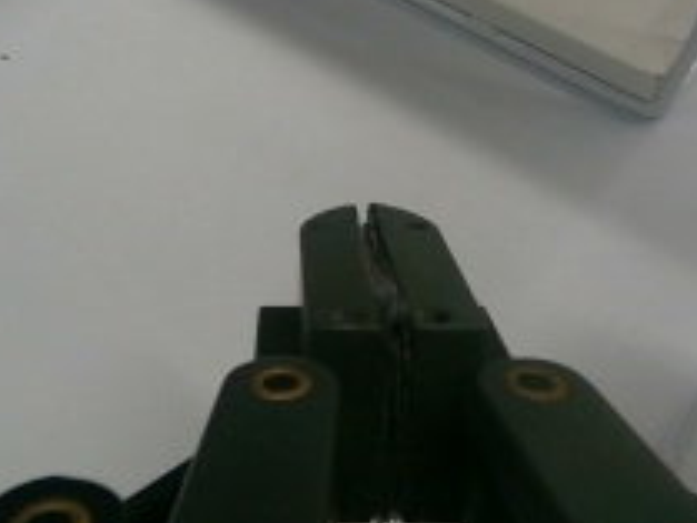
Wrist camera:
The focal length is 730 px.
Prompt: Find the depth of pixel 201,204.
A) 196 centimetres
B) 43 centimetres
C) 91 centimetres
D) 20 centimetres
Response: D

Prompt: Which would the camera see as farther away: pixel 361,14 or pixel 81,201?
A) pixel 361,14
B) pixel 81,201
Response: A

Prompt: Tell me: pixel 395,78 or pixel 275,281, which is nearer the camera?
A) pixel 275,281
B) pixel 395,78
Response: A

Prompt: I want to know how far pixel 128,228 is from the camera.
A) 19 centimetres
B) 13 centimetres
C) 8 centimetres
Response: A

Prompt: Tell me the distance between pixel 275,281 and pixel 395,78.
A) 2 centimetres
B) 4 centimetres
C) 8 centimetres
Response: C

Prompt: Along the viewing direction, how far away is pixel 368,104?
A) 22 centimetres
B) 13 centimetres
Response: A

